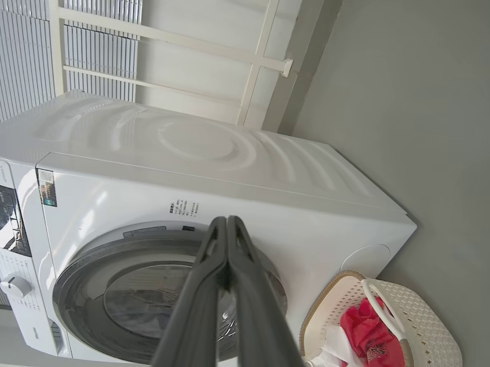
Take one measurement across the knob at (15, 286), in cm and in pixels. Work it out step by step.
Physical size ≈ 6.4 cm
Opposite edges: (6, 277), (25, 296)
Size in the image = sqrt((25 - 6)^2 + (296 - 277)^2) = 27 px
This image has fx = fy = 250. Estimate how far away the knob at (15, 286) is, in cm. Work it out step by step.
Depth = focal length * physical size / size in the image = 250 * 6.4 / 27 = 59.3 cm
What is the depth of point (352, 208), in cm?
52.5
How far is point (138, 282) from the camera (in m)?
0.561
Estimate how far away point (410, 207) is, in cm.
58.7
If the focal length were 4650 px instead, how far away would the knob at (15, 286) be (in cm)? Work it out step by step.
Depth = focal length * physical size / size in the image = 4650 * 6.4 / 27 = 1102.2 cm
